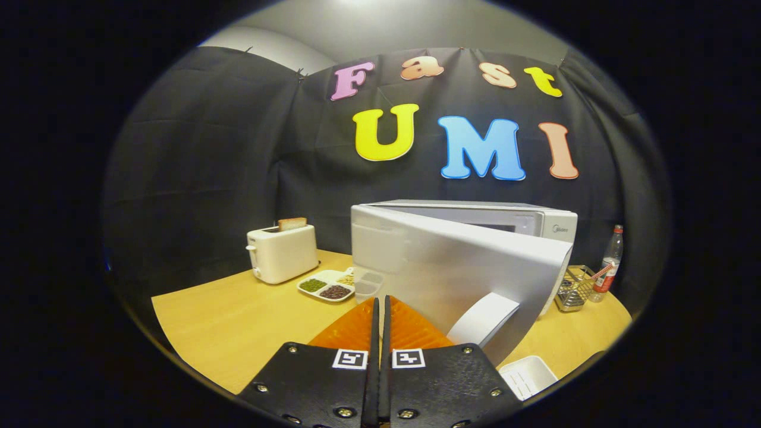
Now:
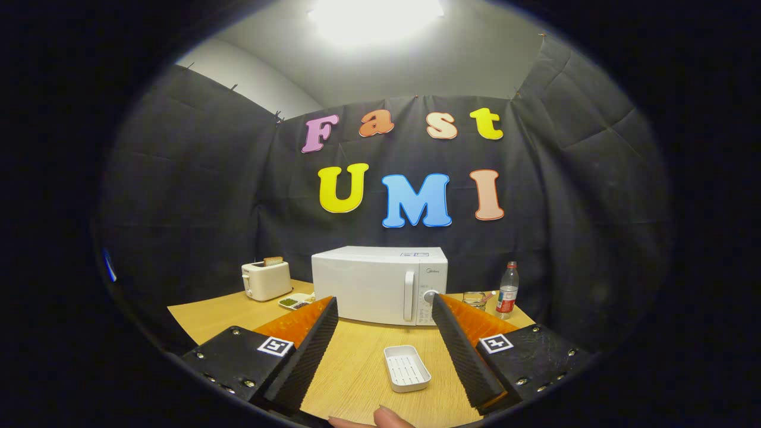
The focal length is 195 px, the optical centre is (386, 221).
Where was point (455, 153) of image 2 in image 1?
[518, 103]
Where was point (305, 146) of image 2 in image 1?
[335, 94]
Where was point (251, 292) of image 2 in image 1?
[259, 270]
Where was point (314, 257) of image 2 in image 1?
[357, 211]
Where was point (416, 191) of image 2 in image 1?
[482, 136]
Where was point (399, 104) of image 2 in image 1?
[444, 53]
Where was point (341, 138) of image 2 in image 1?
[379, 83]
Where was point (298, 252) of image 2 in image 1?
[328, 214]
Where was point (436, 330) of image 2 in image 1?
[538, 323]
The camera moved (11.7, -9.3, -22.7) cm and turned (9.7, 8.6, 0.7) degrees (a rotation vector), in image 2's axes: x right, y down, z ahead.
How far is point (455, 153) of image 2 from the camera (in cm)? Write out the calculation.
In image 1: (518, 103)
Lens distortion: too large to triangulate
Estimated depth ≈ 95.1 cm
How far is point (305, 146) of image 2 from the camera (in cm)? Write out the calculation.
In image 1: (335, 94)
Lens distortion: too large to triangulate
Estimated depth ≈ 114.9 cm
